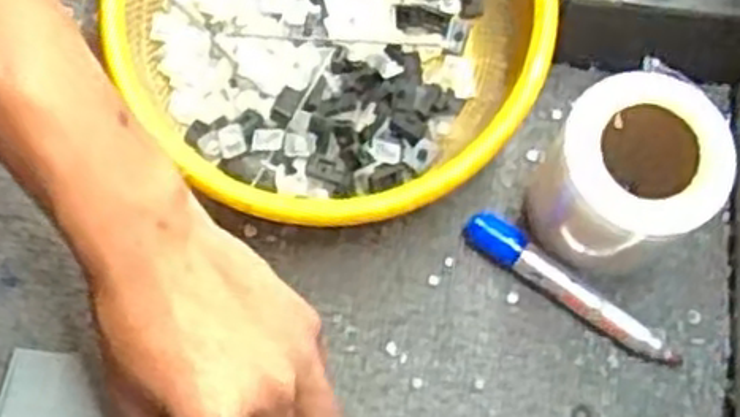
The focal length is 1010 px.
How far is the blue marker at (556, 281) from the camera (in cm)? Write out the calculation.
Edges: (467, 219), (682, 363)
Physical size parallel to the image plane ≈ 13.6 cm
Size in the image = √((682 - 467)² + (363 - 219)²) = 259 px
Depth = focal length × physical size / size in the image = 1010 × 13.6 / 259 = 53.0 cm
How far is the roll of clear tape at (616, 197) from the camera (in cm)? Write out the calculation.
Edges: (531, 176), (736, 176)
Physical size parallel to the image plane ≈ 10.5 cm
Size in the image = 736 - 531 = 205 px
Depth = focal length × physical size / size in the image = 1010 × 10.5 / 205 = 51.7 cm
